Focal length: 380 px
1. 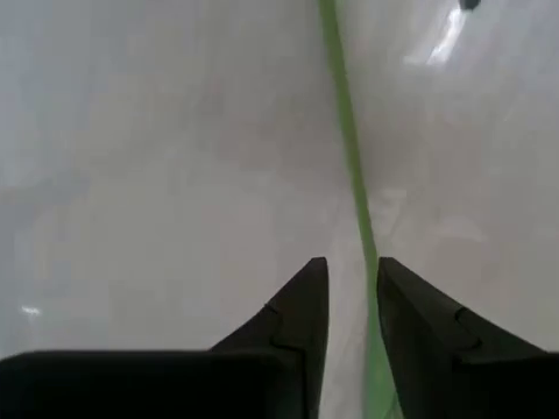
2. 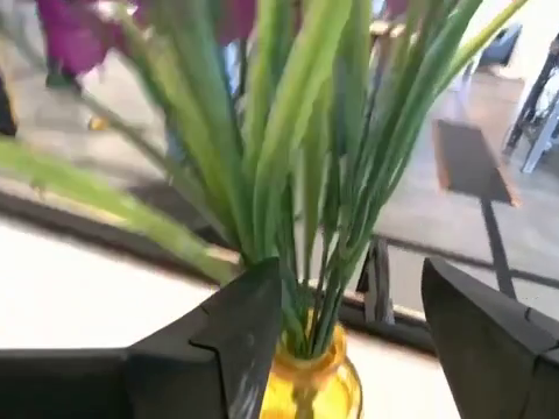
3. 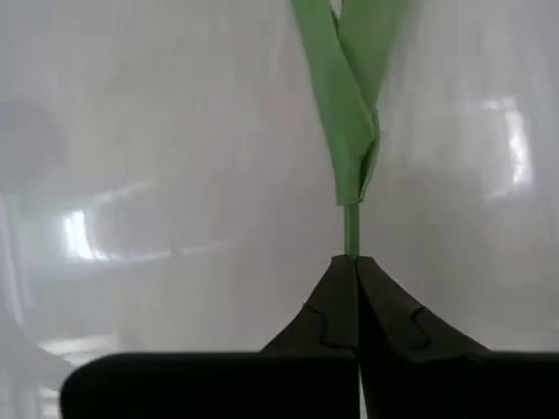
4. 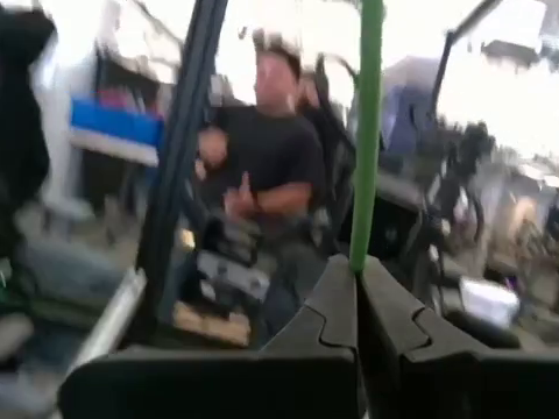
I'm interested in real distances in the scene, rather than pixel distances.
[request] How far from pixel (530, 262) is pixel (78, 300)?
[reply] about 430.2 cm
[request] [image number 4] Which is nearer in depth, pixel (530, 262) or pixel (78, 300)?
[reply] pixel (78, 300)
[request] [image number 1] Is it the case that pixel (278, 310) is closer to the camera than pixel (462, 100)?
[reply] yes
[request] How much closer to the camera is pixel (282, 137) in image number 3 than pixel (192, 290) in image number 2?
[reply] 19.0 cm
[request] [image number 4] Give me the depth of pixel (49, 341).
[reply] about 51.9 cm
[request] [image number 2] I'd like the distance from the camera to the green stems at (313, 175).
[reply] about 11.2 cm
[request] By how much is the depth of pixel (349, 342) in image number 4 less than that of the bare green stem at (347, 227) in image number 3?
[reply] 6.7 cm
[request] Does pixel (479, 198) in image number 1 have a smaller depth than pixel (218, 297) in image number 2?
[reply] no
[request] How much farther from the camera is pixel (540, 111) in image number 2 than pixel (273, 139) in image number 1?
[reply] 278.7 cm
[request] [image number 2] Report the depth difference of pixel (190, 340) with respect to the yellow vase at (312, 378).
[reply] about -7.9 cm
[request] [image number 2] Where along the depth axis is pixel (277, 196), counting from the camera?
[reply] about 11.3 cm
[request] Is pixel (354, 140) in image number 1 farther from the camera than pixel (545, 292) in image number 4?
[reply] no
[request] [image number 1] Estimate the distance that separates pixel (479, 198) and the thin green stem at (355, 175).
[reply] about 4.6 cm
